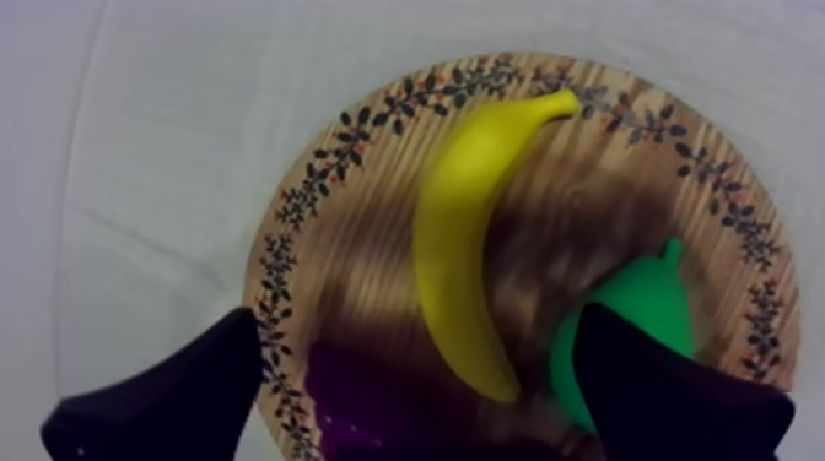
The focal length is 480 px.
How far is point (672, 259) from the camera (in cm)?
21.6
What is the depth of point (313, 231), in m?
0.264
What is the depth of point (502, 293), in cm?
25.0
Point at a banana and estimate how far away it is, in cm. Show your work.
Pixel: (476, 156)
Edge pixels: (453, 369), (508, 101)
Apparent span = √((508 - 453)² + (369 - 101)²) = 274 px
True span ≈ 13.2 cm
Depth = focal length · true span / apparent span = 480 · 13.2 / 274 = 23.1 cm
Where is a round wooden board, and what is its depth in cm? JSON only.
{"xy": [634, 177], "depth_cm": 22.3}
